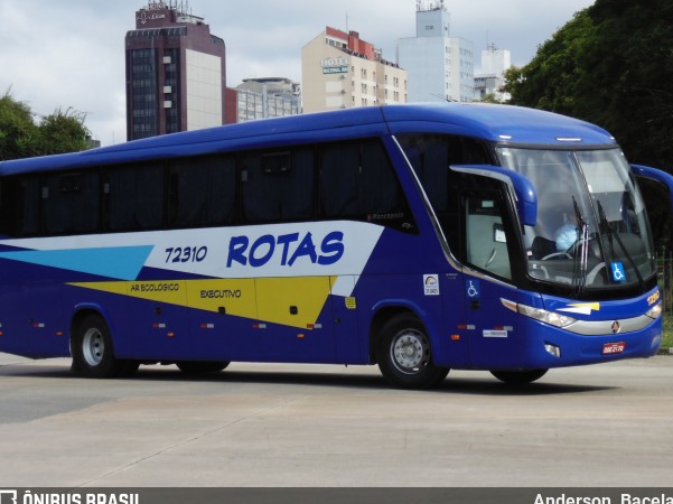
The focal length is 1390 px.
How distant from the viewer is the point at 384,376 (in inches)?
740

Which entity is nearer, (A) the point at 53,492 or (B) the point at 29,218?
(A) the point at 53,492

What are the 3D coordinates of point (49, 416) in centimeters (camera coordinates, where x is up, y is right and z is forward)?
(-186, -325, 1571)

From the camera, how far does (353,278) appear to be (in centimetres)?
1828

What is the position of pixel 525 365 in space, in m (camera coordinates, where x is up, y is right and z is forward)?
(-1.34, 2.23, 16.35)

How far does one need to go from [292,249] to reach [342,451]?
760cm

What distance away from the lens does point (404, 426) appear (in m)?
13.4

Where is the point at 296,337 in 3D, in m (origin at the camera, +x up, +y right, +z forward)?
(-1.18, -0.56, 19.14)

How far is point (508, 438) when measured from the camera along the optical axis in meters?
12.3

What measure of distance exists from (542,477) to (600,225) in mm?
7168

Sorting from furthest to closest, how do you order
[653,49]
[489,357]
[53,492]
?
[653,49] → [489,357] → [53,492]

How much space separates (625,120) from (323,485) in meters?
28.5

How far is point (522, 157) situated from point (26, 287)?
10.3 meters

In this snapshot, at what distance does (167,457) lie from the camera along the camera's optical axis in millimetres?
11680

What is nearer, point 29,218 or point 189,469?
point 189,469

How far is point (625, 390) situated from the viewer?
17.2m

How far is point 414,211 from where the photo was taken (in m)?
17.3

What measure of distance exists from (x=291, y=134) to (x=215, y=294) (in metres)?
2.84

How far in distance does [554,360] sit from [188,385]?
6025 mm

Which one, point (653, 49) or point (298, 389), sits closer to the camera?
point (298, 389)

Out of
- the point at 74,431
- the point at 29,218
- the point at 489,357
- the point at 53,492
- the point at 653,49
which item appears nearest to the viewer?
the point at 53,492

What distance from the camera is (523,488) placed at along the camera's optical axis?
31.2ft

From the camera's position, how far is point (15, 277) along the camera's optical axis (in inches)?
935
